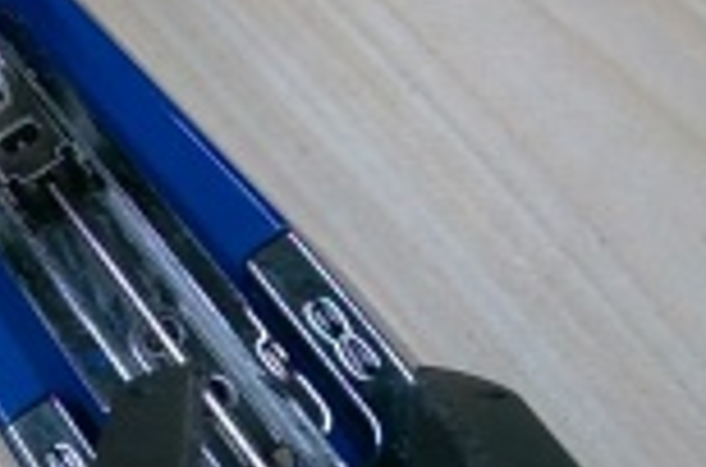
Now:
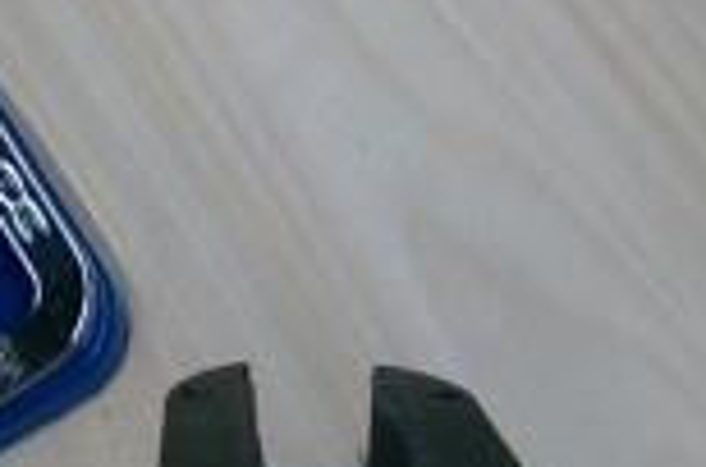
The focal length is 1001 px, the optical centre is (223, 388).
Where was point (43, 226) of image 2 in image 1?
[374, 361]
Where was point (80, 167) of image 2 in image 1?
[387, 295]
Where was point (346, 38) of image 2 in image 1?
[665, 125]
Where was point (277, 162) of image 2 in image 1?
[610, 266]
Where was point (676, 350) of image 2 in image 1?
out of view
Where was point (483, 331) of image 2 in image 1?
out of view
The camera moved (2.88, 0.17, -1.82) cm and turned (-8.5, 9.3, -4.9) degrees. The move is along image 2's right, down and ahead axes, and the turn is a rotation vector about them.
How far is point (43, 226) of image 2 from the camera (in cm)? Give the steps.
Same point in image 1: (374, 361)
Lens distortion: small
Corrected for the turn = (374, 361) rotated by (8.5, -9.3, 4.9) degrees = (219, 218)
Shift in x = 219 - 43 = 176 px
Pixels from centre = 219 - 223 = -4 px
Depth = (focal length * move right - pixels from centre * move ahead) / shift = (1001 * 2.88 - (-4) * (-1.82)) / 176 = (2882.88 - 7.28) / 176 = 2875.6 / 176 = 16.3 cm
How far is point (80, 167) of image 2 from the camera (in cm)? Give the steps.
Same point in image 1: (387, 295)
Lens distortion: small
Corrected for the turn = (387, 295) rotated by (8.5, -9.3, 4.9) degrees = (239, 152)
Shift in x = 239 - 80 = 159 px
Pixels from centre = 239 - 223 = 16 px
Depth = (focal length * move right - pixels from centre * move ahead) / shift = (1001 * 2.88 - 16 * (-1.82)) / 159 = (2882.88 - (-29.12)) / 159 = 2912 / 159 = 18.3 cm
